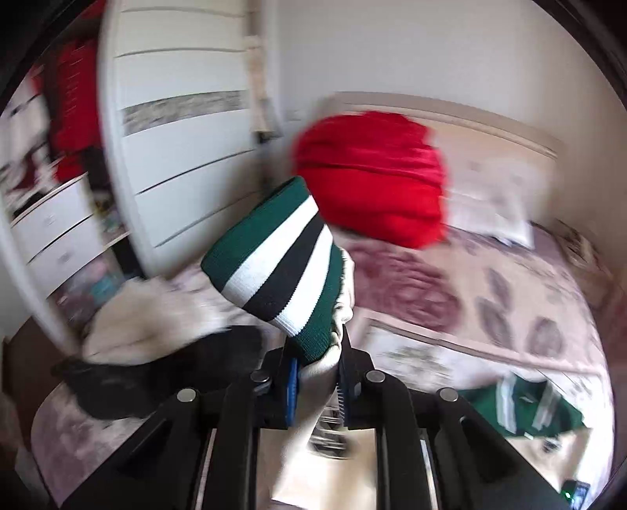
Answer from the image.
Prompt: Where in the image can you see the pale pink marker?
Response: The camera can't see the pale pink marker from here.

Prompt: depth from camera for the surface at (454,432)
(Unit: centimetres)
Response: 4.7 centimeters

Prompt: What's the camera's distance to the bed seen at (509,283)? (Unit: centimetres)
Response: 58.9 centimeters

